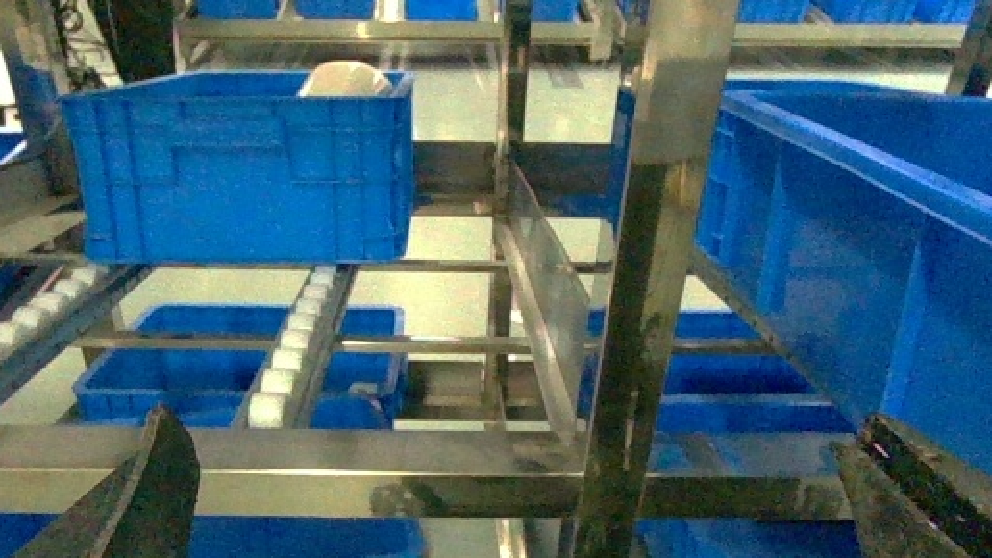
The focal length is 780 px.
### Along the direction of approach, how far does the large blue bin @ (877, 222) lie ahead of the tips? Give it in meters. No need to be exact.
0.34

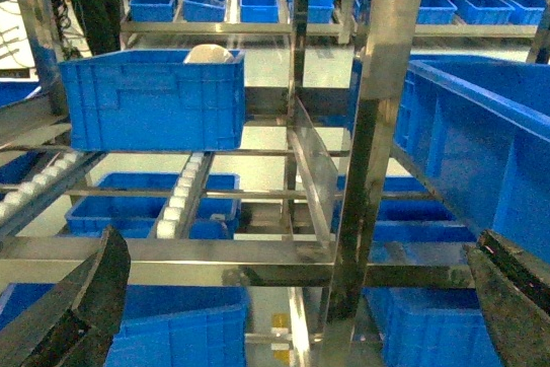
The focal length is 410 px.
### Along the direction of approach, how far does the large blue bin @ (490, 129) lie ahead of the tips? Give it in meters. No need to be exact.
0.33

